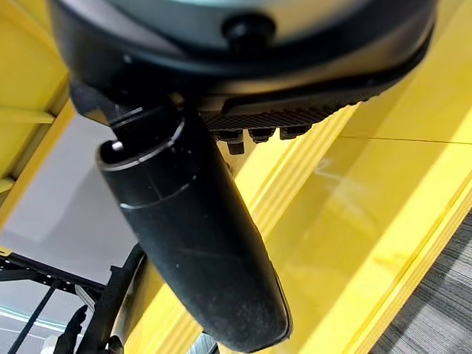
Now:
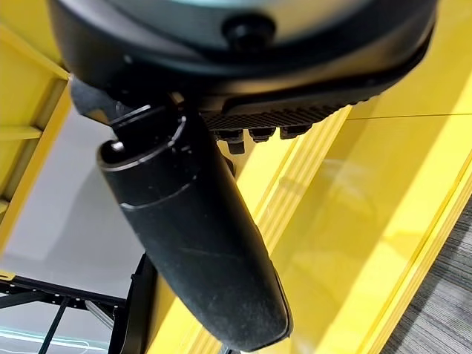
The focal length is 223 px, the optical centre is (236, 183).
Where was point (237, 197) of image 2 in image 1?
on the gripper
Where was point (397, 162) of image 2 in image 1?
[391, 182]
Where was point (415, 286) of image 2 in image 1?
[395, 307]
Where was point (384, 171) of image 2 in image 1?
[378, 191]
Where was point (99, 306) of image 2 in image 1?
[87, 292]
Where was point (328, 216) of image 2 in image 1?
[320, 229]
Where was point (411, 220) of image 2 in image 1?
[398, 241]
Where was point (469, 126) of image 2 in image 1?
[464, 155]
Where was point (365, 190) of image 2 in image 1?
[358, 207]
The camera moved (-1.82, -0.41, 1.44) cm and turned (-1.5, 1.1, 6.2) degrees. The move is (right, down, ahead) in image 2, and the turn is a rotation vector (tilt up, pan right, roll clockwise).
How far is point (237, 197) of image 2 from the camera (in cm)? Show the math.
Same point in image 1: it moves with the camera, so can't triangulate
Depth ≈ 7.0 cm
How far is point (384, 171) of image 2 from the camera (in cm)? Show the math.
Same point in image 1: (378, 191)
Lens distortion: small
Without the rotation = (378, 191) rotated by (1.5, -1.1, -6.2) degrees = (372, 170)
Shift in x = 372 - 384 = -12 px
Pixels from centre = 372 - 236 = 136 px
Depth = (focal length · move right - pixels from centre · move ahead) / shift = (223 · (-1.82) - 136 · 1.44) / (-12) = (-405.86 - 195.84) / (-12) = -601.7 / (-12) = 50.1 cm
